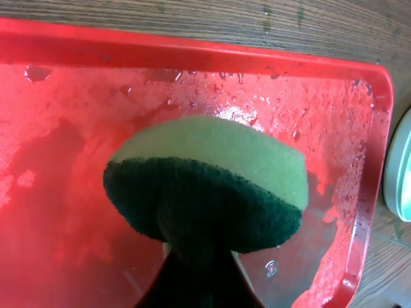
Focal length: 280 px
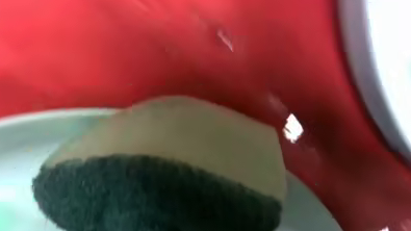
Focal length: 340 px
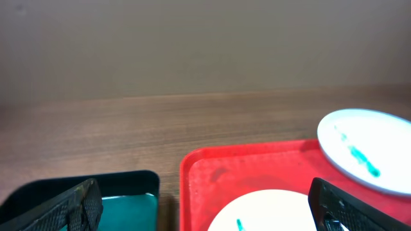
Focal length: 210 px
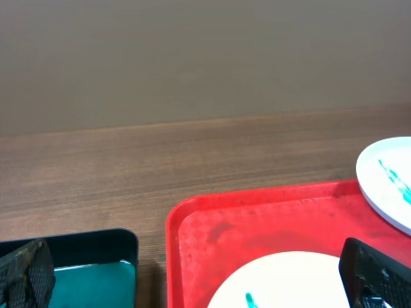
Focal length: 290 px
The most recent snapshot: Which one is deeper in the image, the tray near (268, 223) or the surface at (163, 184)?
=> The surface at (163, 184)
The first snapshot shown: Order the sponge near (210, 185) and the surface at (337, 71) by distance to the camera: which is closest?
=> The sponge near (210, 185)
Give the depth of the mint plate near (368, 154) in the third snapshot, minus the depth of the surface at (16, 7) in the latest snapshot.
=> -12.6 centimeters
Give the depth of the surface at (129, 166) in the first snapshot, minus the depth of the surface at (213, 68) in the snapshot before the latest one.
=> -50.8 centimeters
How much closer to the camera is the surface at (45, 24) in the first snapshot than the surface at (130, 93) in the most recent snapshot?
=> 45.8 centimeters
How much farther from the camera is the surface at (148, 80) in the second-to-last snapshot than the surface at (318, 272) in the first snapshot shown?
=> 27.0 centimeters
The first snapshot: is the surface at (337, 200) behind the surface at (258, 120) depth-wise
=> Yes
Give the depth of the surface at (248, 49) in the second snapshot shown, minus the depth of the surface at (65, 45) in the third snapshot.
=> -39.2 centimeters
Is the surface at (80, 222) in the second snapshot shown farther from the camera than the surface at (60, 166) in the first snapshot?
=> No
